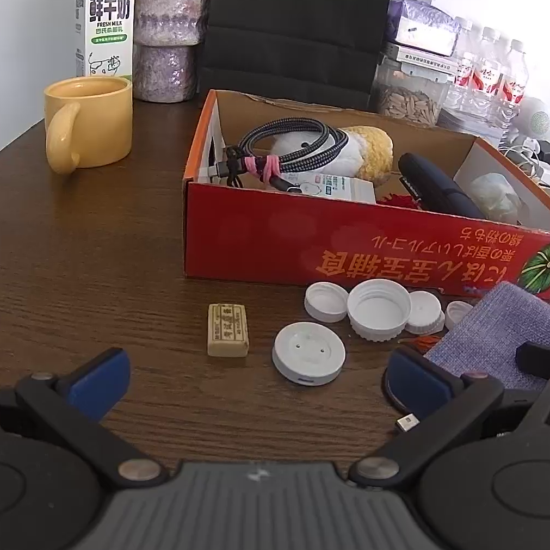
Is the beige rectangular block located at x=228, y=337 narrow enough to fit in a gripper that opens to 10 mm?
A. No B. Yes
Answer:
A.
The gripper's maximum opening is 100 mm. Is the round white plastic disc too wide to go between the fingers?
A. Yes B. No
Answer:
B.
